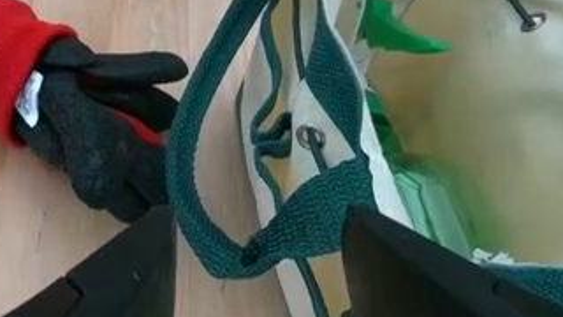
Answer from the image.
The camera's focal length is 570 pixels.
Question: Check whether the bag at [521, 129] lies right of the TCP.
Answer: yep

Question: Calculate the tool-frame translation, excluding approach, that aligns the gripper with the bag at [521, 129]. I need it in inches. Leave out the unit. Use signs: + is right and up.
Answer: (5.0, -1.1)

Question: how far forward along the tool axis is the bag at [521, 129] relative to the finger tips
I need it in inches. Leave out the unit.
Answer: 5.2

